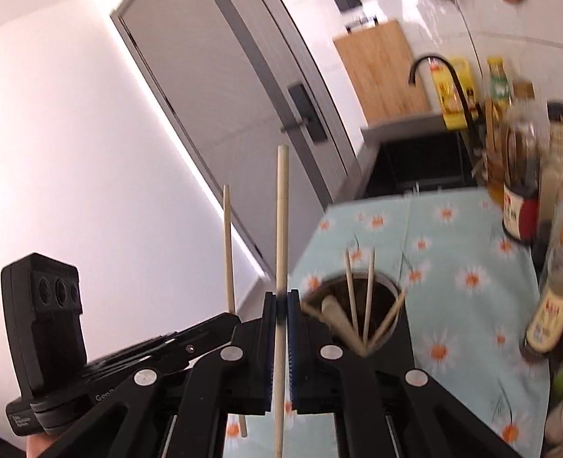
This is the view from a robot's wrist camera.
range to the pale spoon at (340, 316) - 26.1 centimeters
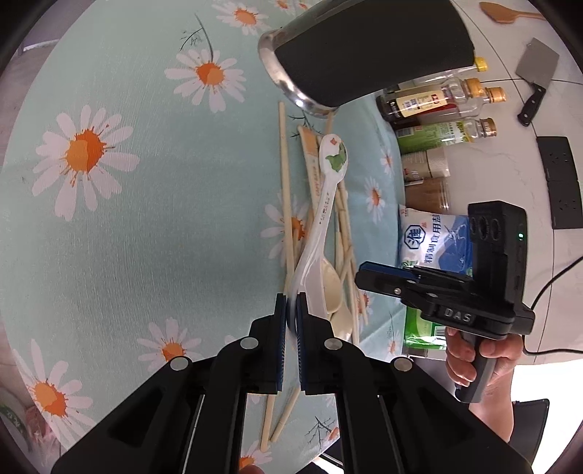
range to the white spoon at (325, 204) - 13.4 centimeters
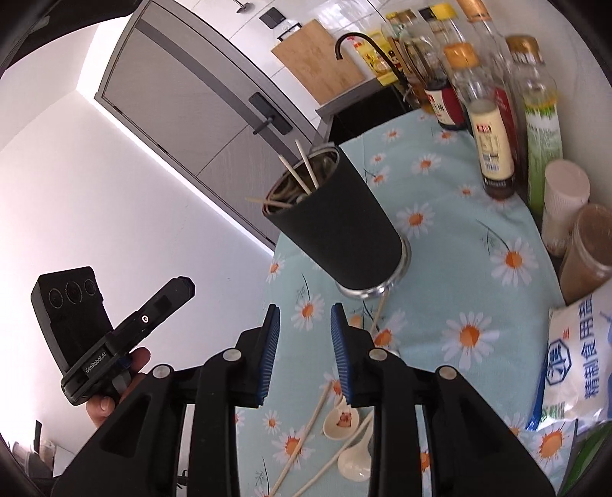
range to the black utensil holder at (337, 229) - 22.3 centimeters
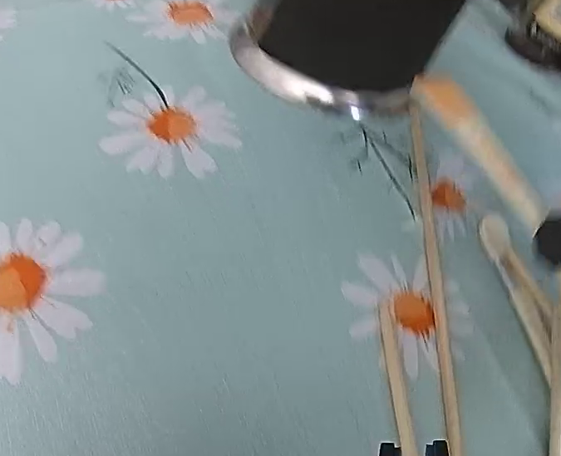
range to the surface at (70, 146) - 20.8 centimeters
